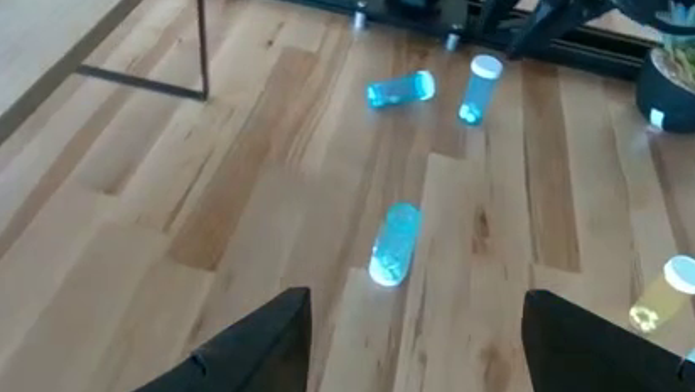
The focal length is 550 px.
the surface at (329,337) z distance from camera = 35 cm
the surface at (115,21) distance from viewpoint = 32 cm
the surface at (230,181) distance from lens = 43 cm
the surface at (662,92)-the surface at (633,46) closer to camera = the surface at (662,92)
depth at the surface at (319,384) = 32 cm
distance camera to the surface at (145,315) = 34 cm
